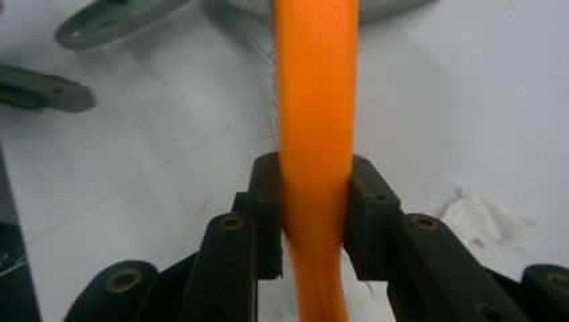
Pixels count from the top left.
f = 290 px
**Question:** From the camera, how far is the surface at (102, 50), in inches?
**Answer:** 8.8

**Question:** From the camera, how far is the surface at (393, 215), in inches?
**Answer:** 3.0

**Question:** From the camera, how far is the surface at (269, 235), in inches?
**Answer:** 3.0

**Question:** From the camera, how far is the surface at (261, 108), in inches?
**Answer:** 7.7

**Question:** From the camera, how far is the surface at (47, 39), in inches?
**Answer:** 9.2

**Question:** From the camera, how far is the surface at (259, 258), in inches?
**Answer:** 3.1

